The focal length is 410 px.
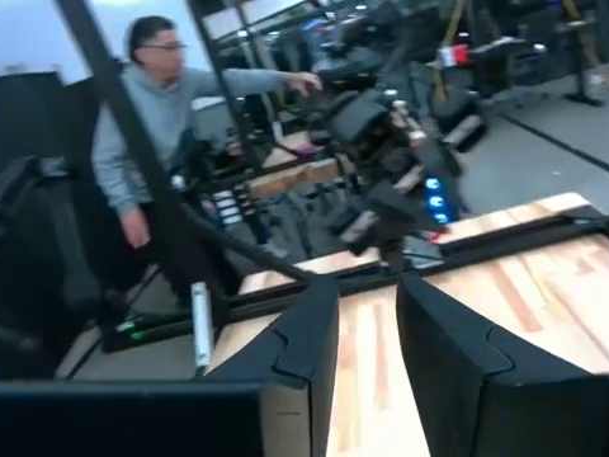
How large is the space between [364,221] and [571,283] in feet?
1.364

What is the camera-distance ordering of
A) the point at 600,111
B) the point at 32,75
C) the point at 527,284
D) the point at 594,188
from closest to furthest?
the point at 527,284 < the point at 594,188 < the point at 32,75 < the point at 600,111

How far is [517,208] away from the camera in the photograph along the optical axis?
0.841 m

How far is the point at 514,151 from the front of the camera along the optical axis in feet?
10.778

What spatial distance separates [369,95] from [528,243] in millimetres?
492

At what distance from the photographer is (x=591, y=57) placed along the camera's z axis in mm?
3641

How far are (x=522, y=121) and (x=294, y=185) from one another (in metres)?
3.195

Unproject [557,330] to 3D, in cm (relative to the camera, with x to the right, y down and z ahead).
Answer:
(34.3, 13.9, 53.2)

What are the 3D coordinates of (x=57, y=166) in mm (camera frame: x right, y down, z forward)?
(-474, -119, 830)

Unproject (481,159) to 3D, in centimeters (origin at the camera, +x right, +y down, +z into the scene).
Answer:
(150.3, -58.7, 339.2)

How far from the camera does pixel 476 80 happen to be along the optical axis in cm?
366.8

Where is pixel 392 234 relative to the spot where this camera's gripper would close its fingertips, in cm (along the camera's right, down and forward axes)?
(6.7, -1.2, 29.1)

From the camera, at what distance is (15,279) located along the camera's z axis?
2497 mm

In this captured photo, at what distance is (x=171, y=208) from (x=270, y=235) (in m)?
1.267

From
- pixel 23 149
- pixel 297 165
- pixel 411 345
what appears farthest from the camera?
pixel 23 149

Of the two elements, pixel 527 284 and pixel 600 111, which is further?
pixel 600 111

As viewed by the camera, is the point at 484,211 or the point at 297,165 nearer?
the point at 297,165

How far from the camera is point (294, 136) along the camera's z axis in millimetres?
2130

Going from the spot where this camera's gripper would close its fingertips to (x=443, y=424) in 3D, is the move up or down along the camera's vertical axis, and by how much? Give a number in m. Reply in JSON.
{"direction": "down", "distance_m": 0.019}

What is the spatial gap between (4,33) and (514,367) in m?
4.010

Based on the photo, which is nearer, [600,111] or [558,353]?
[558,353]

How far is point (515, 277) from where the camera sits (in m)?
0.663

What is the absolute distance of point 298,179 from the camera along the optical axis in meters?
1.741

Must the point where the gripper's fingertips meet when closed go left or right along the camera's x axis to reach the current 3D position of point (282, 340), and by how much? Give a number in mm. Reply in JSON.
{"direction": "left", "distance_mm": 23}

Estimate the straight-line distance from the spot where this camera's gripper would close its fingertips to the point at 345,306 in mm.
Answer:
664

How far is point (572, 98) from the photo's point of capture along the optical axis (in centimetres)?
393.6

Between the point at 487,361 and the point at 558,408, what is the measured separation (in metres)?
0.018
